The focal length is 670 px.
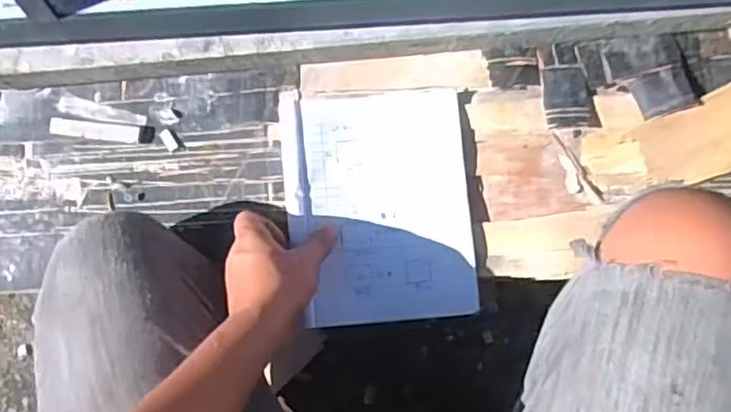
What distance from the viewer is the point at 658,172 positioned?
1.894 ft

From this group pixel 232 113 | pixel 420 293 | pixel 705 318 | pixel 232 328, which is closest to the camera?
pixel 705 318

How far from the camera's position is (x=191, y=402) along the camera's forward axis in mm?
392

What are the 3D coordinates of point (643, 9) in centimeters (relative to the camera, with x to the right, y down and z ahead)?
(22.1, -15.6, 53.0)

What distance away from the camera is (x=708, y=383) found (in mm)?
355

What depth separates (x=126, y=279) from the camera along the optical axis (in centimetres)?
49.5

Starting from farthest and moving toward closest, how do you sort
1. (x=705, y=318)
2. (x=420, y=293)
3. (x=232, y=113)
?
(x=232, y=113)
(x=420, y=293)
(x=705, y=318)

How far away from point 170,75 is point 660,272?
47.8cm

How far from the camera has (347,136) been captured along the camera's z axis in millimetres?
599

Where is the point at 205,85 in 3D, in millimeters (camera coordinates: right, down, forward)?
(-156, -117, 647)

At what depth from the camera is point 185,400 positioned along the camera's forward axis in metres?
0.388

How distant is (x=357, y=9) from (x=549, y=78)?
0.184 metres

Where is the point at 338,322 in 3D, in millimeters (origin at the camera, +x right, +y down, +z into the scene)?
(-23, 100, 571)

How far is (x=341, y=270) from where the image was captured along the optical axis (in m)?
0.580

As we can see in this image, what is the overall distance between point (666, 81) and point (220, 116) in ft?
1.342

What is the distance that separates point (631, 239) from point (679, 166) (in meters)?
0.208

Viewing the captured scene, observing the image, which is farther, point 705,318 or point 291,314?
point 291,314

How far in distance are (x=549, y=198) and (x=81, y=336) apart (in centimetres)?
39.9

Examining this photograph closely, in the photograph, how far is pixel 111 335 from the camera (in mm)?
471

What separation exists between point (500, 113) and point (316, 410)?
356 millimetres

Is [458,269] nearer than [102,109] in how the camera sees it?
Yes

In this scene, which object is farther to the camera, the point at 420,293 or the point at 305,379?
the point at 305,379

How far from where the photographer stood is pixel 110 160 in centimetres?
65.0
